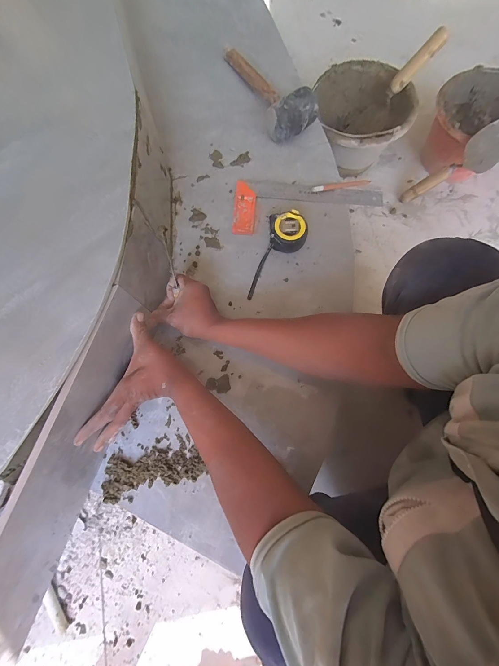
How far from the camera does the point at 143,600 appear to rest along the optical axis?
0.566m

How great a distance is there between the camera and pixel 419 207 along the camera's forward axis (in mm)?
771

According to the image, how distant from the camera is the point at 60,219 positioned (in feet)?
1.173

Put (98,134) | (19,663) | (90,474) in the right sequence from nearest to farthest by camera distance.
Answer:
(98,134) → (90,474) → (19,663)

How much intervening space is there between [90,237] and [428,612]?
47.2 cm

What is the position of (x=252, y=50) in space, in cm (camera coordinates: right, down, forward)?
(0.8, -67.2, 65.9)

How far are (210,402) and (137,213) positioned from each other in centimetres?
28.8

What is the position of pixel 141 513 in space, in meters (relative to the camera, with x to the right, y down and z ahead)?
(-0.168, 0.280, 0.427)

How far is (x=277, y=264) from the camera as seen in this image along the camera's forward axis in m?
0.530

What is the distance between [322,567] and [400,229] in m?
0.792

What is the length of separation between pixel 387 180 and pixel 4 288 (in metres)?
0.919

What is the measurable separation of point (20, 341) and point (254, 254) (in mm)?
385

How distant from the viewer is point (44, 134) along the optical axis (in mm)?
396

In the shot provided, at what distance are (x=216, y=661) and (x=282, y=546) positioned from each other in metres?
0.533

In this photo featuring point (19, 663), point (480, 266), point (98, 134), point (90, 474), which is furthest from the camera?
point (19, 663)

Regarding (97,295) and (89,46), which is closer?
(97,295)

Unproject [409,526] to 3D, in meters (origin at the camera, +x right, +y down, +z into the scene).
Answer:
(0.134, 0.162, 0.230)

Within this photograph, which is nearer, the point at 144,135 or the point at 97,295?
the point at 97,295

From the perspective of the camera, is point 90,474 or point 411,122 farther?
point 411,122

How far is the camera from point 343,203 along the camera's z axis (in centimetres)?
56.9

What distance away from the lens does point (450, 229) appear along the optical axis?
754mm

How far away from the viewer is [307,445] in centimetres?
45.2

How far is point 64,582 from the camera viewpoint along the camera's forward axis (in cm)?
57.3
